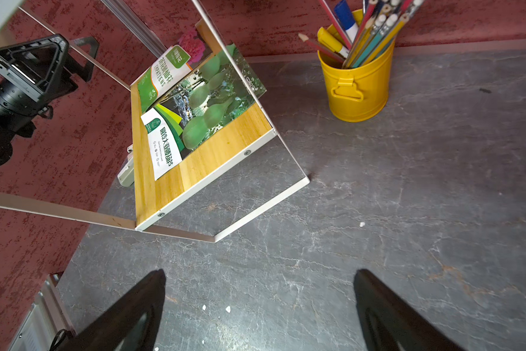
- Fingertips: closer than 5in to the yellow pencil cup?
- no
